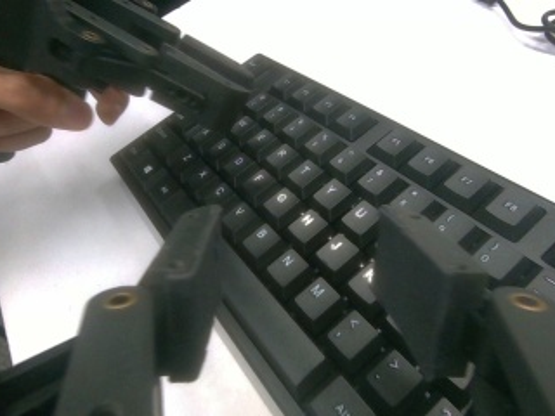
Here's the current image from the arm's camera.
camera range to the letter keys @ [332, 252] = 0.155 m
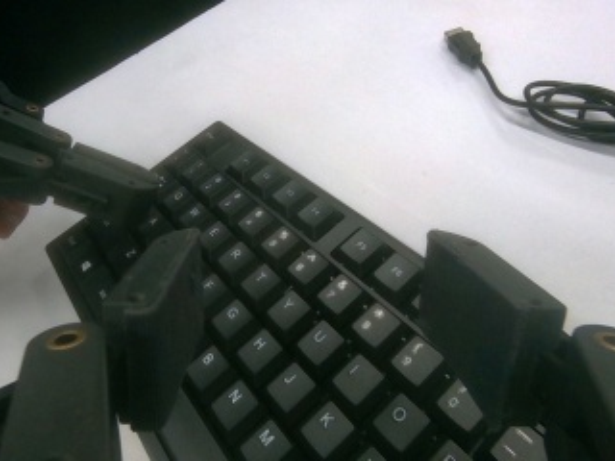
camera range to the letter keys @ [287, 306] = 0.167 m
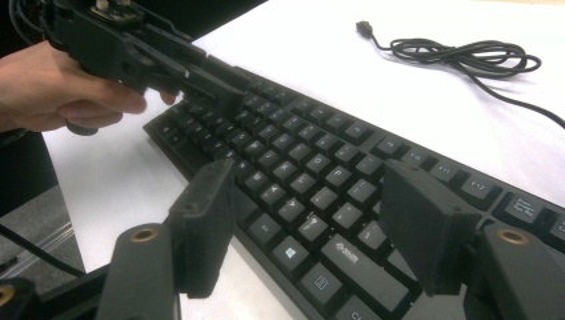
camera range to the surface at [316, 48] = 0.367 m
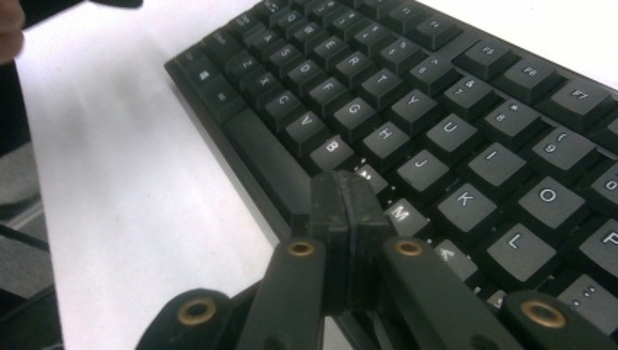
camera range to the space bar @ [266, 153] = 0.135 m
